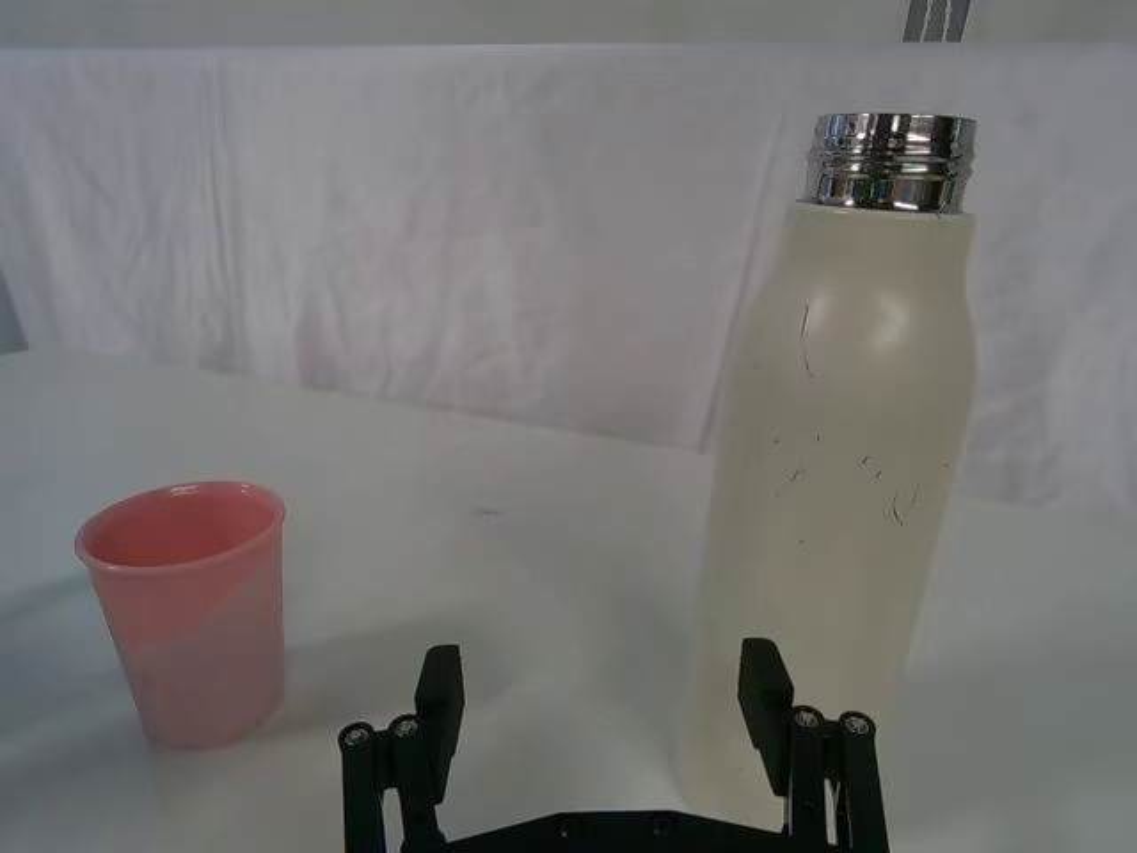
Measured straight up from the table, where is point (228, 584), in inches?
2.8
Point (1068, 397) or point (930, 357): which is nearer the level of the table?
point (1068, 397)
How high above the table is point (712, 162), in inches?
8.6
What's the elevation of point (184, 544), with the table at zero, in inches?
2.5
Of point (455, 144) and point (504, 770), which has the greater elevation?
point (455, 144)
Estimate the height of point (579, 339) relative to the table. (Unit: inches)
2.5
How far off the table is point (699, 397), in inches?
1.0
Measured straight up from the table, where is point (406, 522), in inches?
0.0
